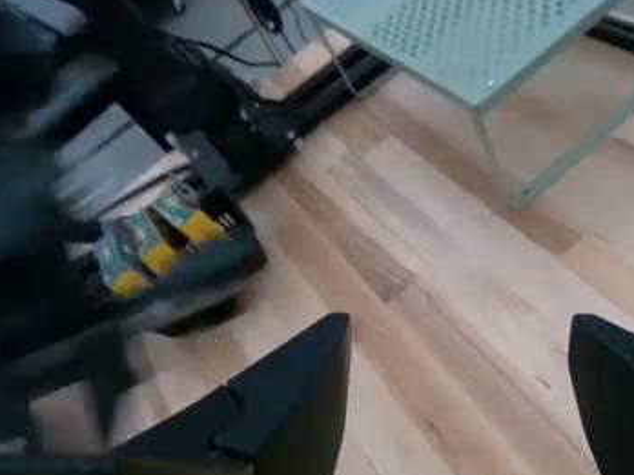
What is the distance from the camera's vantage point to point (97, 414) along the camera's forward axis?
0.884ft

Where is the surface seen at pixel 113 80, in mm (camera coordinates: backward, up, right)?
(-1041, 261, -332)

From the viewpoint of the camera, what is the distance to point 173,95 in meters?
0.652

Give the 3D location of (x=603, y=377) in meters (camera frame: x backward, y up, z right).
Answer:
(-0.085, -0.021, 0.044)

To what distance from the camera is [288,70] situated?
2.818 ft

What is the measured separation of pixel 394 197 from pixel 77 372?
1.318 feet

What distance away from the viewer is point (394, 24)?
549 millimetres

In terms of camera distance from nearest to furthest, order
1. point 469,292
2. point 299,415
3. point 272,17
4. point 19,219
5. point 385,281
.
point 299,415 < point 19,219 < point 469,292 < point 385,281 < point 272,17

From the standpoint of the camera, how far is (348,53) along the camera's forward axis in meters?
0.776

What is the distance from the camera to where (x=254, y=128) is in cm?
73.4

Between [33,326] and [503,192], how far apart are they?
1.355ft

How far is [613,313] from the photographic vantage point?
419 mm

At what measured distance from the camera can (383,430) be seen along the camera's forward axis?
18.12 inches

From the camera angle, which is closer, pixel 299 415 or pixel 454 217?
pixel 299 415

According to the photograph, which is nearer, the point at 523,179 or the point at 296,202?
the point at 523,179

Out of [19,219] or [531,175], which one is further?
[531,175]

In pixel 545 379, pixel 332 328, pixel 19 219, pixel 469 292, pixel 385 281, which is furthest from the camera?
pixel 385 281

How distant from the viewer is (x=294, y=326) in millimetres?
573

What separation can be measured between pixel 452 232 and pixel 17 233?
15.21 inches

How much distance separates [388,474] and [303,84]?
0.528 meters

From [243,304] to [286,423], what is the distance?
1.839ft

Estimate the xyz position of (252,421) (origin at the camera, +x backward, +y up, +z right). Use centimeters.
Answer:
(-6.8, -2.1, -0.7)

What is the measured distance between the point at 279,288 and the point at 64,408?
359 mm
